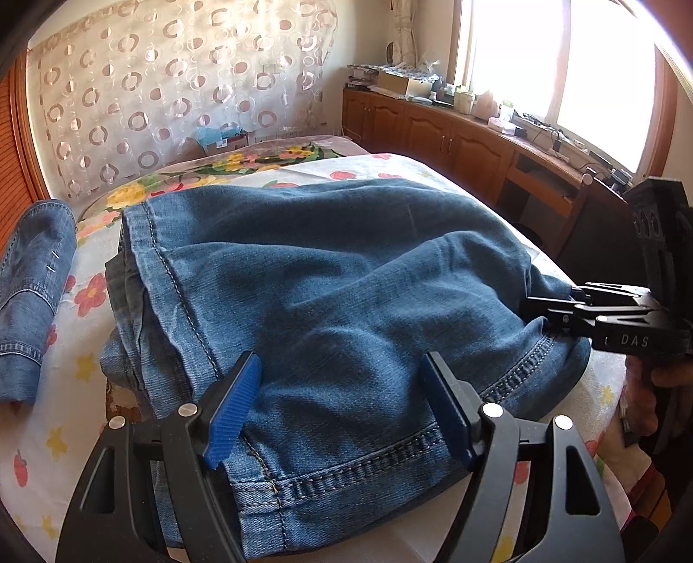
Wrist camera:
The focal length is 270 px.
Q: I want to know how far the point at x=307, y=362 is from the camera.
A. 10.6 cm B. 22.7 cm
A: A
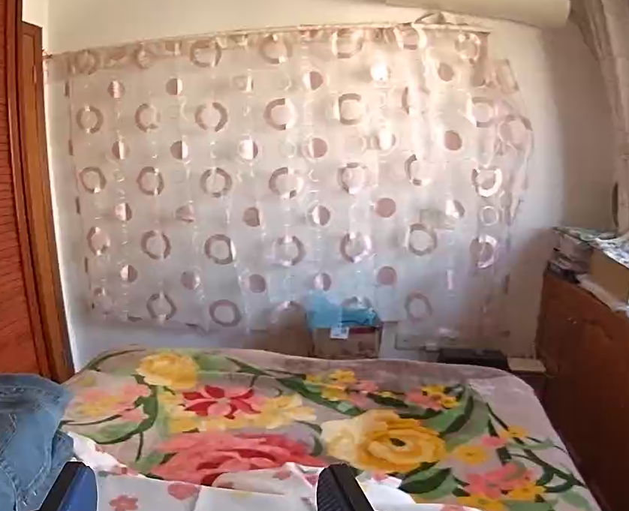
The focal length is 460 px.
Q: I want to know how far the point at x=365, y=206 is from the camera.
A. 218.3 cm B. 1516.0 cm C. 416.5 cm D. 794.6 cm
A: A
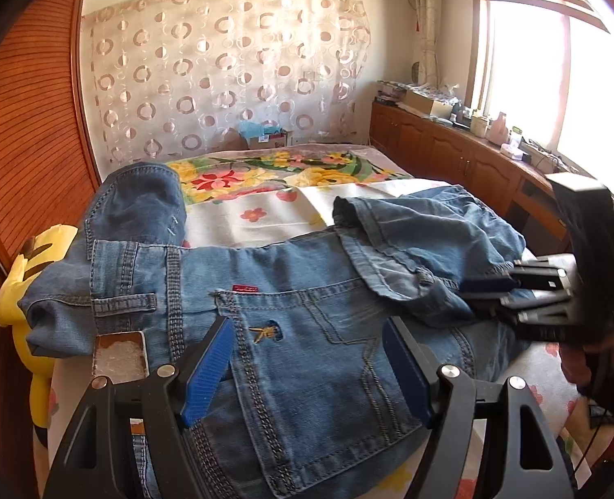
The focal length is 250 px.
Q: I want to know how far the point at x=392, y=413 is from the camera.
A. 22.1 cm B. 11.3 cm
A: B
